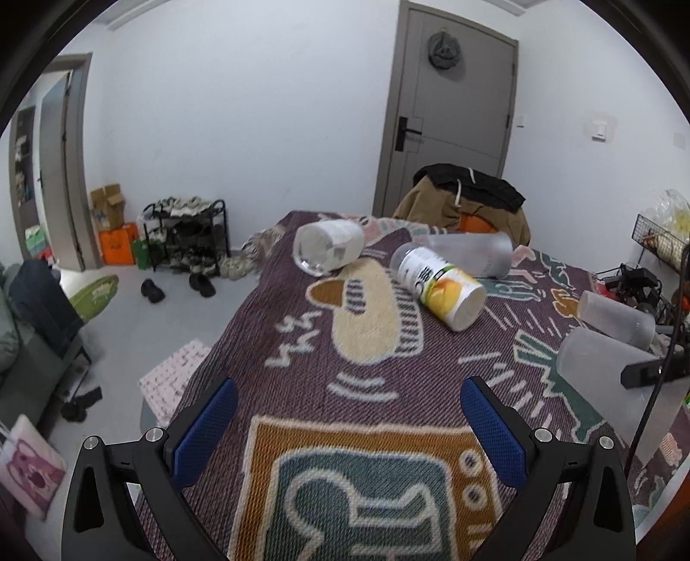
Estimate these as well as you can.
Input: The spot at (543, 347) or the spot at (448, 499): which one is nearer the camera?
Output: spot at (448, 499)
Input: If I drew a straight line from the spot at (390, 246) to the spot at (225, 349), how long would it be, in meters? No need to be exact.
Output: 0.37
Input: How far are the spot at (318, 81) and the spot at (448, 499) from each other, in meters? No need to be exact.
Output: 1.82
